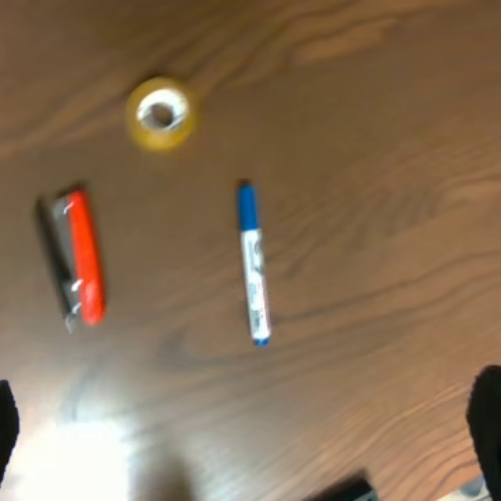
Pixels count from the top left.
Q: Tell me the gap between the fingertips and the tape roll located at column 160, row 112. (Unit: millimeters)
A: 335 mm.
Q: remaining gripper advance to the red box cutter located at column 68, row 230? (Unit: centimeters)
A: 27.3 cm.
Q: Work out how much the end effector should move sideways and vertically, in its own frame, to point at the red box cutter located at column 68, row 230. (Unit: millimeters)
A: Left by 135 mm, then down by 70 mm.
